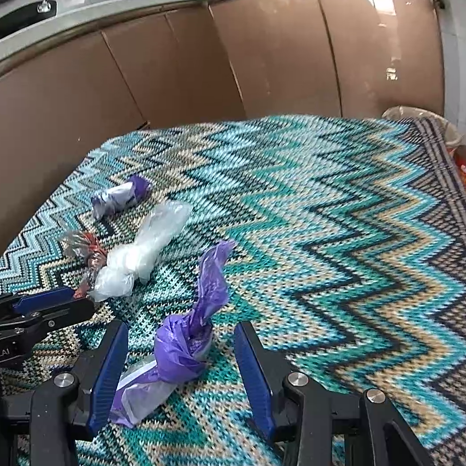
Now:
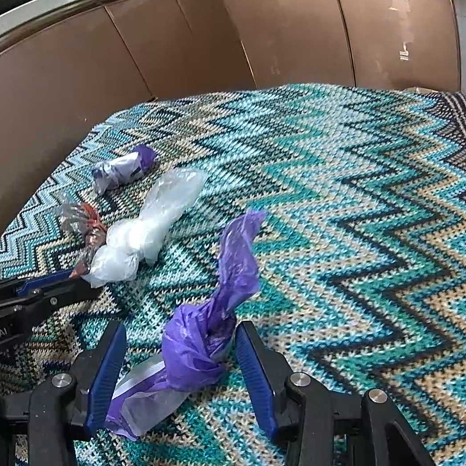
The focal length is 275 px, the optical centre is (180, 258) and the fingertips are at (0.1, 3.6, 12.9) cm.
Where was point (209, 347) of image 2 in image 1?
[191, 348]
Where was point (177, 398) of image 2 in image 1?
[166, 390]
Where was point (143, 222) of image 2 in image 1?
[138, 247]
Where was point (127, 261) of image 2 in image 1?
[124, 280]
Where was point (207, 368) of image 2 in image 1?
[190, 364]
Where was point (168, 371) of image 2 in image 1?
[159, 366]
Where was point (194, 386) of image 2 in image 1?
[180, 380]
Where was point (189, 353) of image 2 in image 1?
[175, 352]
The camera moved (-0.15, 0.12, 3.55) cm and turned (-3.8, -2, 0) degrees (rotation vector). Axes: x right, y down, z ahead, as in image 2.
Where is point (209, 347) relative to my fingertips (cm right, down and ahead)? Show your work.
Match in image 1: (191, 348)
Lens distortion: too large to triangulate
Depth by eye ≈ 11.7 cm
Right of the camera = (x - centre x) · depth / focal length = (209 - 180) · 11.7 / 275 = 1.2 cm
Down from the camera = (y - centre y) · depth / focal length = (347 - 258) · 11.7 / 275 = 3.8 cm
From the fingertips = (right, down, depth) - fingertips = (1.2, 3.8, 11.7) - (0.1, 3.6, 12.9) = (1.1, 0.2, -1.2) cm
Between the fingers? yes
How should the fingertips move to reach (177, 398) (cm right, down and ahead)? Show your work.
Match in image 1: (166, 390)
Lens distortion: noticeable, but triangulation still works here
Without the rotation = (166, 390) rotated by (3.8, 2, 0) degrees = (176, 368)
Shift in y = 368 - 398 = -30 px
Pixels from centre = 368 - 258 = 110 px
Depth = (focal length · move down - pixels from centre · move ahead) / shift = (275 · 0.12 - 110 · 3.55) / (-30) = (33 - 390.5) / (-30) = -357.5 / (-30) = 11.9 cm
Right of the camera ≈ -0.1 cm
Down from the camera ≈ 6.7 cm
From the fingertips = (right, down, depth) - fingertips = (-0.1, 6.7, 11.9) - (0.1, 3.6, 12.9) = (-0.2, 3.1, -1.0) cm
Between the fingers? no
